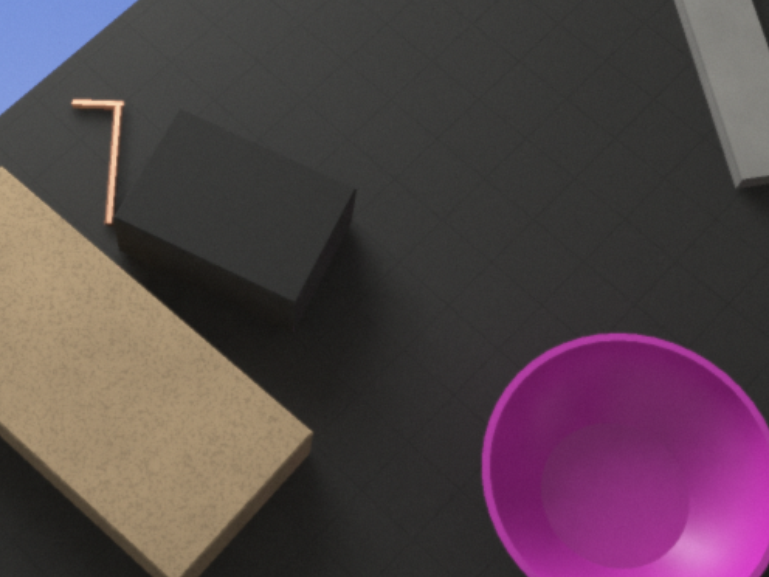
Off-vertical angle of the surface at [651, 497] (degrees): 90
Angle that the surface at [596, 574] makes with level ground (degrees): 38
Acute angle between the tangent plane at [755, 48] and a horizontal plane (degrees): 0
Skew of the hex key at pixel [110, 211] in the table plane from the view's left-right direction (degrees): 90
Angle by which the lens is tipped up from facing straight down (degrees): 22
